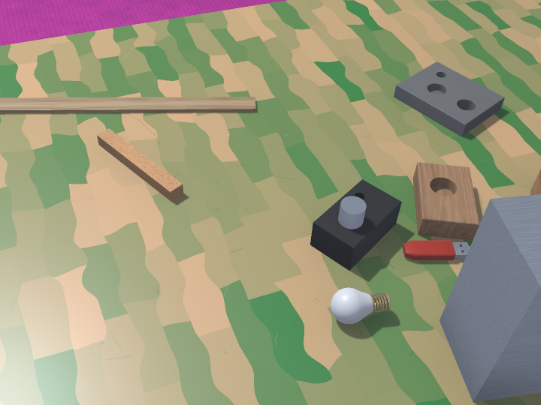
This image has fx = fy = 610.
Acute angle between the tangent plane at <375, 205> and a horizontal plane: 0°
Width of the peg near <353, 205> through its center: 0.7 in
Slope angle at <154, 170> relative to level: 0°
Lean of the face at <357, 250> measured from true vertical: 1°
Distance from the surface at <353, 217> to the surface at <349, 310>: 2.6 in
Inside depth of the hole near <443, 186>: 0.4 in
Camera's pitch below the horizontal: 45°
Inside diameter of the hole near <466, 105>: 0.7 in
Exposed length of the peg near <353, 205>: 0.6 in
